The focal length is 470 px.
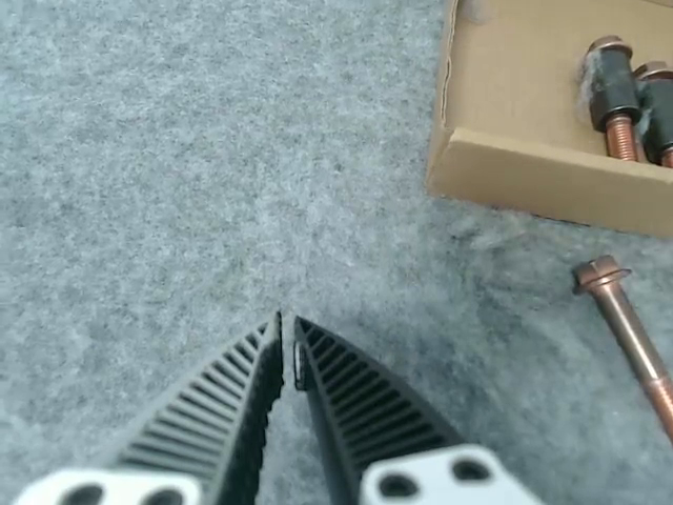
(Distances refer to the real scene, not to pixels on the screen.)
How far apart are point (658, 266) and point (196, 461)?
0.189 m

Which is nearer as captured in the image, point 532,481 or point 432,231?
point 532,481

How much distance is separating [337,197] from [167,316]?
81mm

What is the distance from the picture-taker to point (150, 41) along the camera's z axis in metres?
0.233

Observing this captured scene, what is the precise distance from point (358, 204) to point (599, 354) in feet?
0.349

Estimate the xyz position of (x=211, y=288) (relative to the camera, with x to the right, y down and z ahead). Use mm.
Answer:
(-47, 13, 180)

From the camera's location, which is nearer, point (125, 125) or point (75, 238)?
point (75, 238)

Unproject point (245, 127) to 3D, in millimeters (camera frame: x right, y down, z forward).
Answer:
(-40, -56, 212)

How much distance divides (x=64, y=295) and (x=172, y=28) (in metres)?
0.141

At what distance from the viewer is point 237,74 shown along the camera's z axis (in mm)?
225

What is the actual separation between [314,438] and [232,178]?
0.357ft

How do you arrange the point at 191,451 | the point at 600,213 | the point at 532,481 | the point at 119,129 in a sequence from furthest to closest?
1. the point at 119,129
2. the point at 600,213
3. the point at 532,481
4. the point at 191,451

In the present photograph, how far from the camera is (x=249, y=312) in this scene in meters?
0.176

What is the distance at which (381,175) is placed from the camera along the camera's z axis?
20.3 centimetres

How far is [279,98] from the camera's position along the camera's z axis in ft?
0.720

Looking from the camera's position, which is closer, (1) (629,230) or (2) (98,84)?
(1) (629,230)

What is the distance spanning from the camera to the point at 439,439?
0.084 metres

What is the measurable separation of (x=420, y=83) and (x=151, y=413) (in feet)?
0.628

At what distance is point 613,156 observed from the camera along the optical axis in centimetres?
20.3

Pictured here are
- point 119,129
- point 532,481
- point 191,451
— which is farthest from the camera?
point 119,129

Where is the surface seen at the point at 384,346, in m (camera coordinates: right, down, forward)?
(0.018, 0.033, 0.172)

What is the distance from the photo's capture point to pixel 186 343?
17.1cm

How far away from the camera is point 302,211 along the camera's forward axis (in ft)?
0.639
